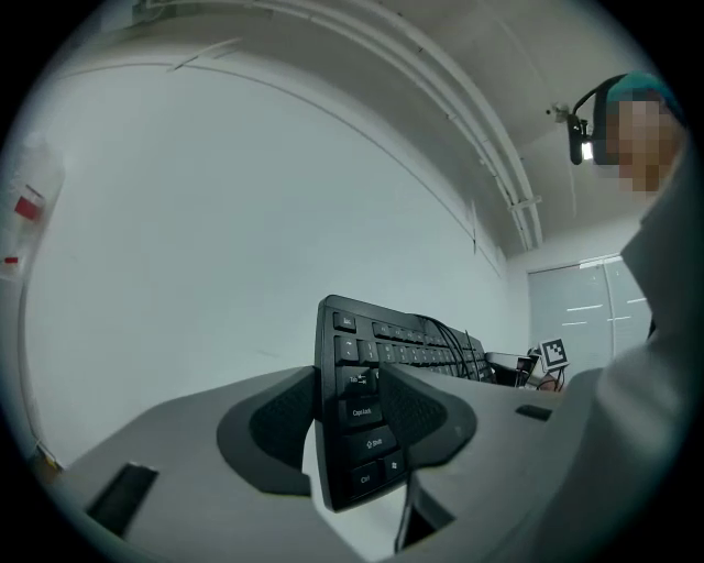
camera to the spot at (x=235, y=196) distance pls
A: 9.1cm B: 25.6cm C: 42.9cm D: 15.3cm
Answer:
C
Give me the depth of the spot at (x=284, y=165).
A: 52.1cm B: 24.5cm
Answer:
A
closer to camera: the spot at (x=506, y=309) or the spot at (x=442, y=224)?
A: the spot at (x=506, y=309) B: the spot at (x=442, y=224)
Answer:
B
